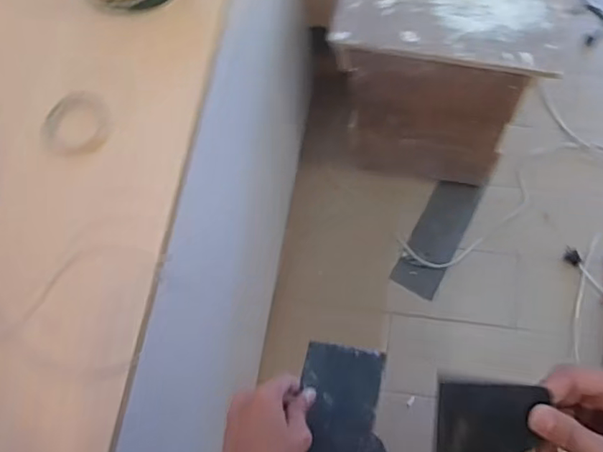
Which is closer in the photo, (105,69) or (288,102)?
(105,69)

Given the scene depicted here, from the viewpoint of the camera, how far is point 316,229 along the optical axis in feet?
5.18

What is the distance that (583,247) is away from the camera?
1.50 m

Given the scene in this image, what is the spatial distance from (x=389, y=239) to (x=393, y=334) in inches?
10.23

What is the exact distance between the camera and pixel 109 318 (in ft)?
2.45

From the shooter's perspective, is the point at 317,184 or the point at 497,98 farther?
the point at 317,184

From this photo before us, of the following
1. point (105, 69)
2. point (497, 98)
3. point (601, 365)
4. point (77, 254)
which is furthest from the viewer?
point (601, 365)

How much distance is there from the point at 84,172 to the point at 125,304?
205 millimetres

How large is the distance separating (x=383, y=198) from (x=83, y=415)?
1.06 meters

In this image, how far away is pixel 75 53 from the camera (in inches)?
34.97

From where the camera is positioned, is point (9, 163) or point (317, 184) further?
point (317, 184)

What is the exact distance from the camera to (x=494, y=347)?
4.968ft

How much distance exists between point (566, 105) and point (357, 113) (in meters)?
0.80

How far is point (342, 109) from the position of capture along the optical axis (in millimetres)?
1587

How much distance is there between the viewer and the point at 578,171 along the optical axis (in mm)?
1525

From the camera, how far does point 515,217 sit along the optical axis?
156.1 centimetres

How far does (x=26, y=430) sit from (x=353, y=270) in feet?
3.19

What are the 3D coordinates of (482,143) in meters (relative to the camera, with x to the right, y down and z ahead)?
(0.466, -0.213, 1.413)

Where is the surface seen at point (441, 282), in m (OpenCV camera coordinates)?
(0.398, 0.157, 1.573)

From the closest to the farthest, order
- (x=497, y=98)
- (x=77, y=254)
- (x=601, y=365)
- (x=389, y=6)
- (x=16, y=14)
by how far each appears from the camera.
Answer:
(x=77, y=254) < (x=16, y=14) < (x=389, y=6) < (x=497, y=98) < (x=601, y=365)

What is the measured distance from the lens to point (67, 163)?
831mm

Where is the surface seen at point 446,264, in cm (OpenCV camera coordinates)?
(41.5, 10.7, 158.0)

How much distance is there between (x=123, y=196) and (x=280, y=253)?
0.79 metres
